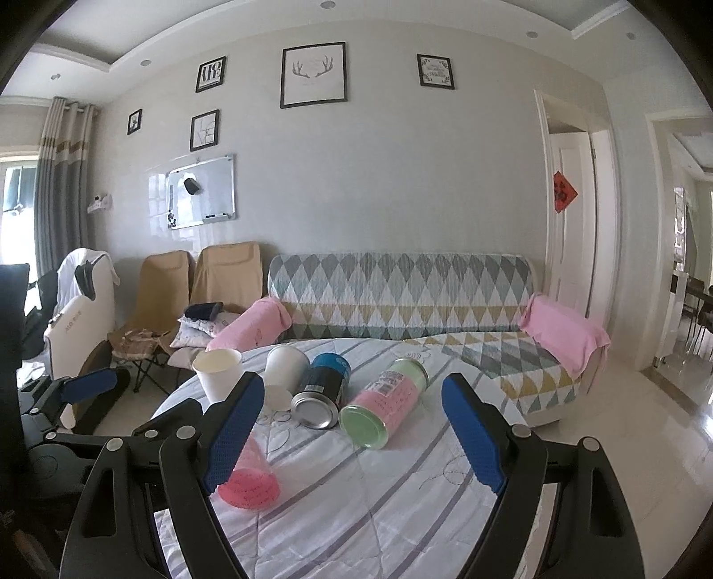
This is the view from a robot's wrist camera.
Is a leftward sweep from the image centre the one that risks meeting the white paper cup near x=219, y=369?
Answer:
yes
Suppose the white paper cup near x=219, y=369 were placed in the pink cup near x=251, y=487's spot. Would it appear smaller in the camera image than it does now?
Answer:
no
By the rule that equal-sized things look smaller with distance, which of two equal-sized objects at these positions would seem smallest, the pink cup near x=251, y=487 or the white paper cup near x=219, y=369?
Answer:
the white paper cup
